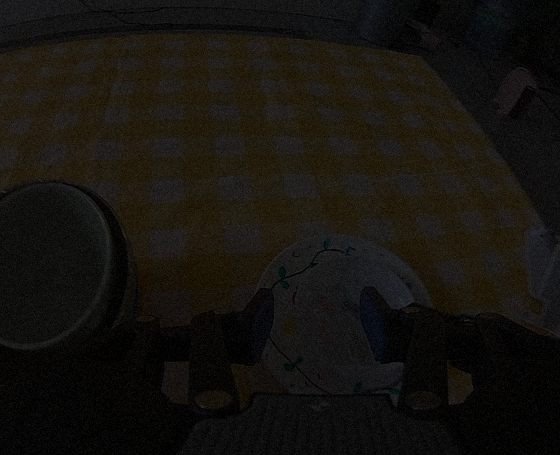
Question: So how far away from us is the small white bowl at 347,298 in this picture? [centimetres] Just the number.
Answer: 26.5

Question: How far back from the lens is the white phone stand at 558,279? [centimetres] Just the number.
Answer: 28.7

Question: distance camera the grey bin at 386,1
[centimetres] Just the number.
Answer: 133.2

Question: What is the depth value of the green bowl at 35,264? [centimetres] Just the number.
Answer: 18.9

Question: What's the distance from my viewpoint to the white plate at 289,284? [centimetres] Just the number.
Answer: 26.7

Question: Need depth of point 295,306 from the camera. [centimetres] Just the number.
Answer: 25.3

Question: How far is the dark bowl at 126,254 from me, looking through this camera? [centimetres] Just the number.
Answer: 17.3

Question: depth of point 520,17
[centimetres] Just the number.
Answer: 183.0

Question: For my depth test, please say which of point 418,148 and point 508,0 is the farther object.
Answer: point 508,0

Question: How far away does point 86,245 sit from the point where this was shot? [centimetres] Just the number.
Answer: 19.7

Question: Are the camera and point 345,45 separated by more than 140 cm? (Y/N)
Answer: N

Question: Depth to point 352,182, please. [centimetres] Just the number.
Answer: 36.1

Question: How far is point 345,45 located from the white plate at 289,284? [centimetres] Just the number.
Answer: 46.7

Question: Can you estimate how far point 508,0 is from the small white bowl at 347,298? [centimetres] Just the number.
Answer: 264.9

